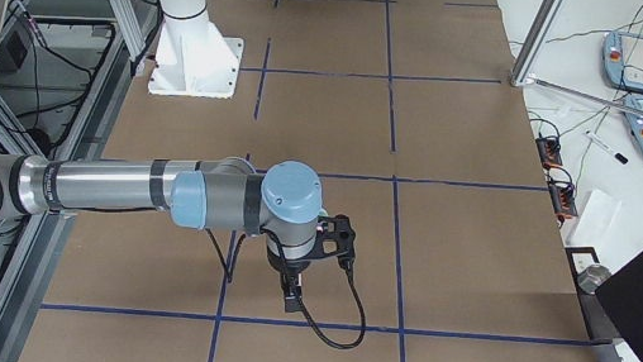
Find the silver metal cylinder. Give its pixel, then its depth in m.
(589, 280), 1.082 m
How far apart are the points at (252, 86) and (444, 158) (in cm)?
61.6
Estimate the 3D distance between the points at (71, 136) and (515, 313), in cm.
210.9
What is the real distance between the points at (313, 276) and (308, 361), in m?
0.190
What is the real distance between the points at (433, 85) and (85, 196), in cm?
108.8
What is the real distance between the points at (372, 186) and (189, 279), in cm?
51.5
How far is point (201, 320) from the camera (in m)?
1.022
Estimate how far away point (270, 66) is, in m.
1.501
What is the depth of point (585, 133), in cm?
146.7
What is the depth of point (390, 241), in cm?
113.4
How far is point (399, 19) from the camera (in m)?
1.645
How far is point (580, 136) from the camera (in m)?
1.466
